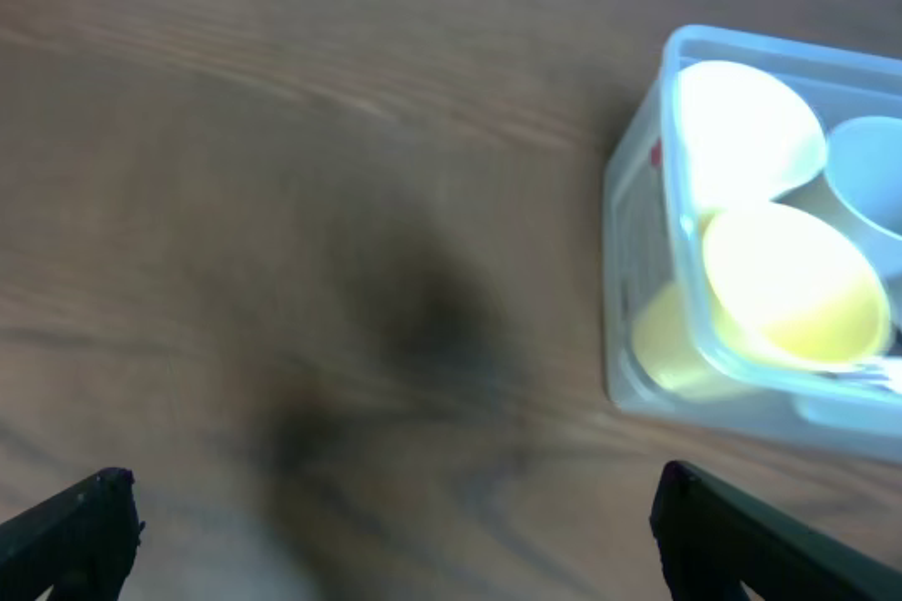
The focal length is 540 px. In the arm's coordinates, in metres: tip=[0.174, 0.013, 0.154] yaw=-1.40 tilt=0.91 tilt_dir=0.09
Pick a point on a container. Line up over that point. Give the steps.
Container: pixel (836, 411)
Spot straight below the gripper: (342, 536)
Gap right in the picture ≈ 0.175 m
Gap up in the picture ≈ 0.041 m
Picture right, in the arm's axes = (cos(yaw), sin(yaw)) = (cos(-1.40), sin(-1.40)) = (0.170, -0.985)
Picture up, in the arm's axes = (-sin(yaw), cos(yaw)) = (0.985, 0.170)
Move = gap right × picture right + gap up × picture up = 0.175 × (0.170, -0.985) + 0.041 × (0.985, 0.170) = (0.070, -0.165) m
Goal = tip + move = (0.174, 0.013) + (0.070, -0.165) = (0.244, -0.152) m
Distance to move = √(0.070² + (-0.165)²) = 0.179 m
Lined up before moving (within 0.02 m)? 0.179 ≥ 0.02, so no
